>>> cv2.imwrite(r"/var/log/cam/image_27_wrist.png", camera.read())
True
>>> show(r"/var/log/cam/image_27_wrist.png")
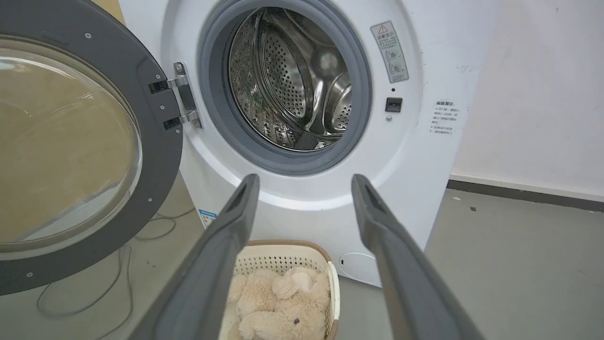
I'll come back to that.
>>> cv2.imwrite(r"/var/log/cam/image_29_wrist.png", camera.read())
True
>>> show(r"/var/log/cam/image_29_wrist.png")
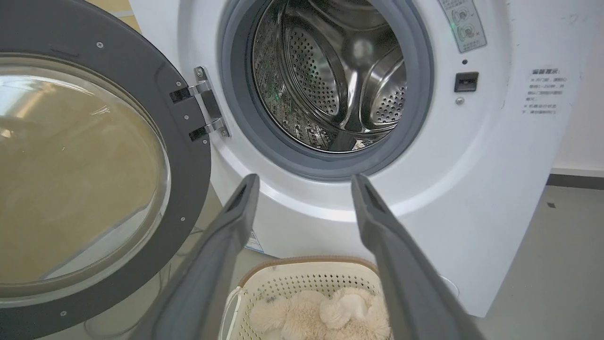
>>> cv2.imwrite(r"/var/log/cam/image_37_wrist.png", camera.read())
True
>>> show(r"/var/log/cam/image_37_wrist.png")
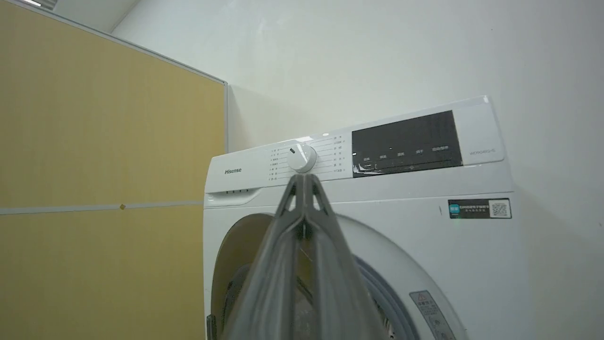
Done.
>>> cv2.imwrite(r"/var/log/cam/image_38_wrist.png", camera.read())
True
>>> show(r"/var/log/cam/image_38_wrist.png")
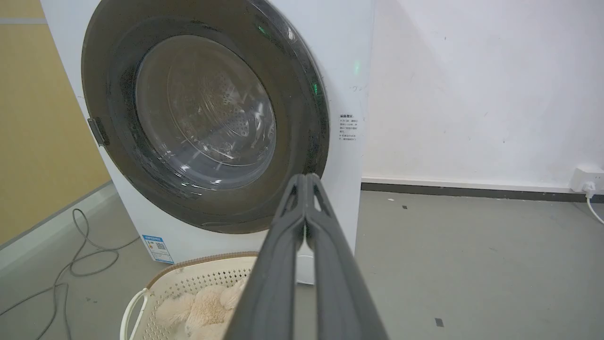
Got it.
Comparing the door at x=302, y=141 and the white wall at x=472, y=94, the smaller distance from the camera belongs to the door.
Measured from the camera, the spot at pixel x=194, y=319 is 46.9cm away.
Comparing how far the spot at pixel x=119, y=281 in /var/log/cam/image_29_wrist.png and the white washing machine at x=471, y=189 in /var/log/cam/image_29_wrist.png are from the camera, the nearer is the white washing machine at x=471, y=189 in /var/log/cam/image_29_wrist.png.
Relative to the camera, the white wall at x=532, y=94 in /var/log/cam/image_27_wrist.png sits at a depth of 64.8cm.
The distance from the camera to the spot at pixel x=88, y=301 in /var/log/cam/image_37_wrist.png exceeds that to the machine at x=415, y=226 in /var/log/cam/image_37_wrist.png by 42.9cm.
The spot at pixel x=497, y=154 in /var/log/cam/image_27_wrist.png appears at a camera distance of 76.3cm.
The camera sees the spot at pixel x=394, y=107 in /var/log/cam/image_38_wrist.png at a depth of 85.3cm.
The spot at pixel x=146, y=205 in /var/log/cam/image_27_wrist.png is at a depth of 47.1cm.
